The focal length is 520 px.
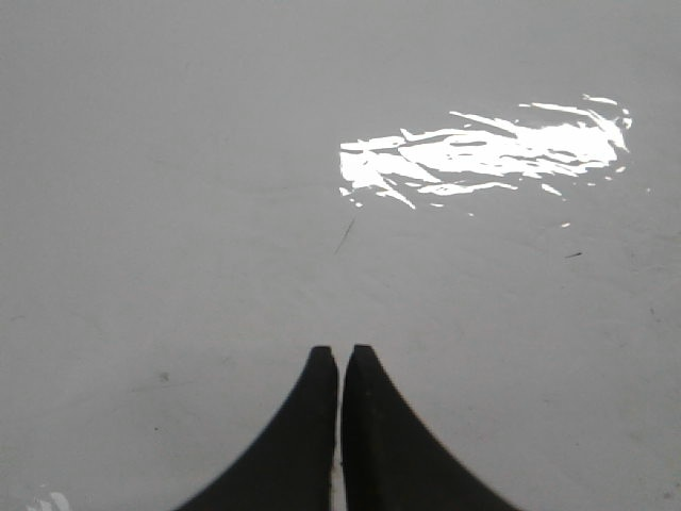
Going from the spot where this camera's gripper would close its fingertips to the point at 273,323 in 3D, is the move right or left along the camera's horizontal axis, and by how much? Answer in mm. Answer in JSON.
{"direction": "left", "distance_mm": 26}

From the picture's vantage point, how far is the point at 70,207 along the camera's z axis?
218mm

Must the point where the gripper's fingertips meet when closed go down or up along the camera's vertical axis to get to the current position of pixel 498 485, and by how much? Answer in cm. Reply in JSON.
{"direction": "down", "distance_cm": 5.4}

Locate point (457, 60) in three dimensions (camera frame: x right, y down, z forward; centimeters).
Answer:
(5.4, -8.1, 24.6)

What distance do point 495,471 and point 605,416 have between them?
0.045 meters

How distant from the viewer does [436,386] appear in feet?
0.640

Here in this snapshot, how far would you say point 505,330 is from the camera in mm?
202

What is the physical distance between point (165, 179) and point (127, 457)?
108 mm

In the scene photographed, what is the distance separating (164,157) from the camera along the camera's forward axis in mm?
227

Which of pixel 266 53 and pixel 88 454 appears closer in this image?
pixel 88 454

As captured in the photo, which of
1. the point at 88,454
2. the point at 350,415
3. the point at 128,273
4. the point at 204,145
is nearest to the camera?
the point at 350,415

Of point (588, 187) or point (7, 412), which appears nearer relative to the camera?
point (7, 412)

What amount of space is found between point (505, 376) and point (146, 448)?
0.132m

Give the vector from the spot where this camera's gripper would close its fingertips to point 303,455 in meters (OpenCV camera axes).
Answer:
(-0.005, -0.003, -0.044)

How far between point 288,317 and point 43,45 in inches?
6.86

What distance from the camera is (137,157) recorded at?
227 mm

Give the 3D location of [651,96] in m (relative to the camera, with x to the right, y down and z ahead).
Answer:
(0.140, -0.062, 0.239)

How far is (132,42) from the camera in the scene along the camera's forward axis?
24.8 cm

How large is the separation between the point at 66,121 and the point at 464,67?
0.181 metres

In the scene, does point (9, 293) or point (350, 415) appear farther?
point (9, 293)

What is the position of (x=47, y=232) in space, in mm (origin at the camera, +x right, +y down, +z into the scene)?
(-119, -1, 214)

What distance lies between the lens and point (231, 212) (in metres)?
0.219

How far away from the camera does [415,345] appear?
20.0 cm

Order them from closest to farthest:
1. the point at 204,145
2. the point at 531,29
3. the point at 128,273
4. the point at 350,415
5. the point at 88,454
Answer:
1. the point at 350,415
2. the point at 88,454
3. the point at 128,273
4. the point at 204,145
5. the point at 531,29

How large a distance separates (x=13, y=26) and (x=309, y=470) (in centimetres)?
26.9

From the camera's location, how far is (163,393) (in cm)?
19.3

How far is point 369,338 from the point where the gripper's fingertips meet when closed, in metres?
0.086
